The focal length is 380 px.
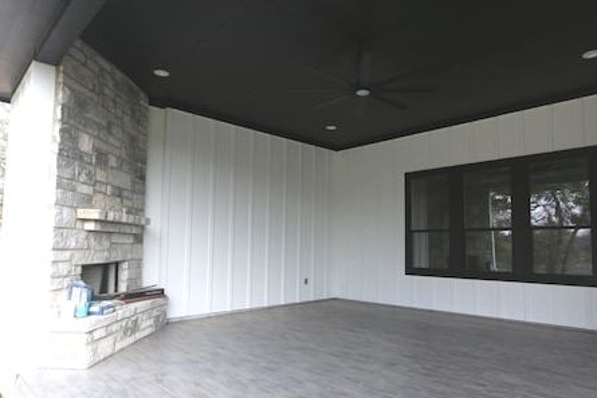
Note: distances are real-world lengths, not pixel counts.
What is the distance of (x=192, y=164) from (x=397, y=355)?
3.79 m

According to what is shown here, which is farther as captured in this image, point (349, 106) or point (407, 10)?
point (349, 106)

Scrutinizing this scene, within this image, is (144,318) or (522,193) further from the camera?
(522,193)

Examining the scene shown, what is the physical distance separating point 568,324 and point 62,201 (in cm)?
580

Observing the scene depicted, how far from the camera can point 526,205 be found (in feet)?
16.6

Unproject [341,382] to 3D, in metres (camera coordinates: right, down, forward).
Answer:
(0.34, 1.41, 2.85)

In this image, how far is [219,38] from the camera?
378cm

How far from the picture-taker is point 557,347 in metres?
3.70

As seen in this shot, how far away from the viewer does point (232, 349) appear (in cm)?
384

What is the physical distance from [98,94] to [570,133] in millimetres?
5615

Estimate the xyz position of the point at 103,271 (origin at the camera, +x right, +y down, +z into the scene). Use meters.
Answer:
(-2.17, 0.83, 4.51)

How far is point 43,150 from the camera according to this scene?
3.52 meters

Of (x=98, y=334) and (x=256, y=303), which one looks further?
(x=256, y=303)

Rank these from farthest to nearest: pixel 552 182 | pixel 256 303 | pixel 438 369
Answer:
pixel 256 303 > pixel 552 182 > pixel 438 369

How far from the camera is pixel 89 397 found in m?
2.66

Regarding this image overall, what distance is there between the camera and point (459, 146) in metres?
5.84

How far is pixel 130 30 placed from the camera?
3.66m

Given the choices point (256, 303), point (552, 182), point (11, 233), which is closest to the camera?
point (11, 233)

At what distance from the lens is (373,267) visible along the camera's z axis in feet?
22.5

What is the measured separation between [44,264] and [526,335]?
501 cm

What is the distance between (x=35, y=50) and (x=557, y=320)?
20.8 feet

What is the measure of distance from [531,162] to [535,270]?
58.3 inches

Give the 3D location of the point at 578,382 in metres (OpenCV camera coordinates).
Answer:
(2.16, 1.42, 2.71)
